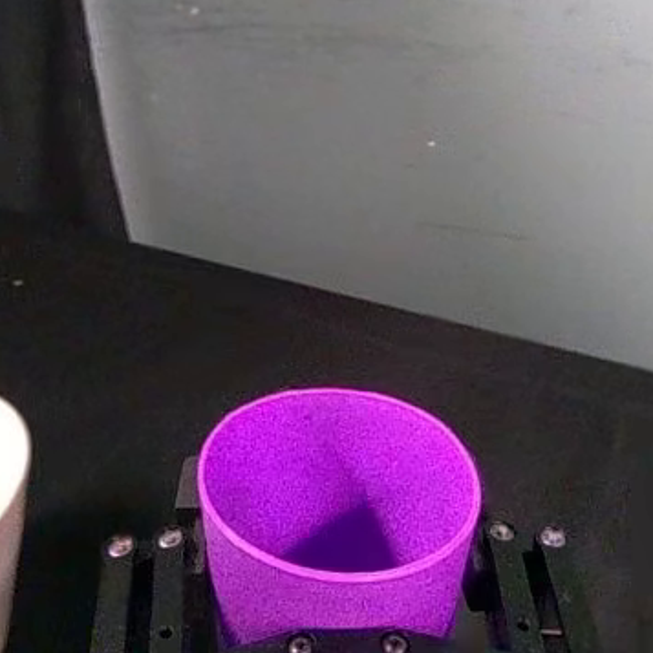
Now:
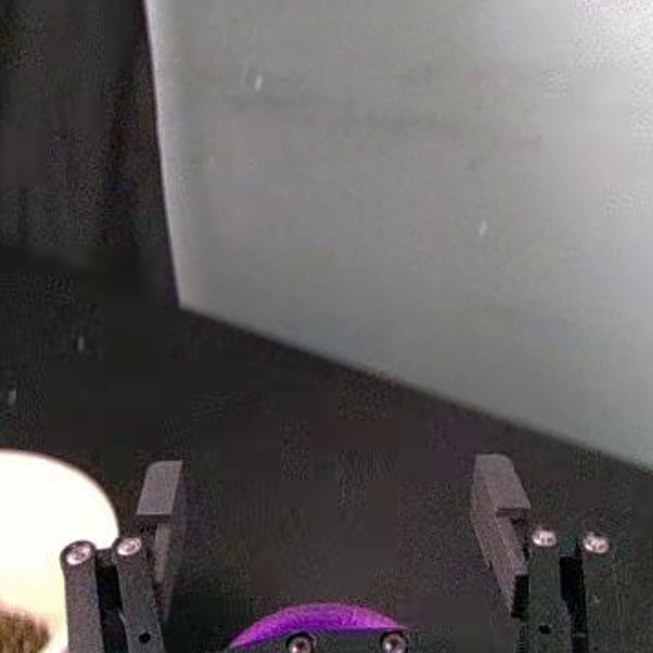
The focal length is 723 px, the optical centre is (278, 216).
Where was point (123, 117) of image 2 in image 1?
[55, 55]
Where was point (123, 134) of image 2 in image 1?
[57, 73]
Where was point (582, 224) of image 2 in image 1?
[530, 130]
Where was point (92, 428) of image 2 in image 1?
[28, 363]
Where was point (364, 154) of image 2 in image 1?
[308, 76]
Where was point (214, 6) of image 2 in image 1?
out of view
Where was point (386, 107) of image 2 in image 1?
[327, 24]
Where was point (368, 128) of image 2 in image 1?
[310, 49]
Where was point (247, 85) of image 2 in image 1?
[183, 12]
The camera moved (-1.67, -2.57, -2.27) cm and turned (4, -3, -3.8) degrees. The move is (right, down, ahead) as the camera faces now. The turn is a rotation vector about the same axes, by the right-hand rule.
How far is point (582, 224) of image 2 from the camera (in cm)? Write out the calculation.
Match in image 1: (530, 130)
Lens distortion: small
Without the rotation = (530, 130) rotated by (-4, 3, 3.8) degrees = (575, 198)
Disparity in y = 198 − 224 = -26 px
Pixels from centre = 198 − 216 = -18 px
Depth = (focal length × move down − pixels from centre × move ahead) ÷ disparity = (723 × (-2.57) − (-18) × (-2.27)) ÷ (-26) = (-1858.11 − 40.86) ÷ (-26) = -1898.97 ÷ (-26) = 73.0 cm
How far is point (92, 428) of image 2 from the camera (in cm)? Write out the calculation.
Match in image 1: (28, 363)
Lens distortion: small
Without the rotation = (28, 363) rotated by (-4, 3, 3.8) degrees = (55, 398)
Disparity in x = 55 − 92 = -37 px
Pixels from centre = 55 − 278 = -223 px
Depth = (focal length × move right − pixels from centre × move ahead) ÷ disparity = (723 × (-1.67) − (-223) × (-2.27)) ÷ (-37) = (-1207.41 − 506.21) ÷ (-37) = -1713.62 ÷ (-37) = 46.3 cm
